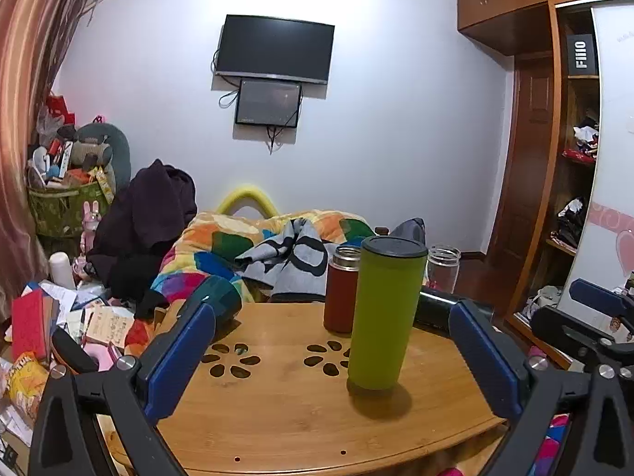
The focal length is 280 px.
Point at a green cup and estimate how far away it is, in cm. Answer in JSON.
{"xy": [392, 264], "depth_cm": 24.2}
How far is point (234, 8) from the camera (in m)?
1.450
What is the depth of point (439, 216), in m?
2.331
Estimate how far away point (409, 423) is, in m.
0.242
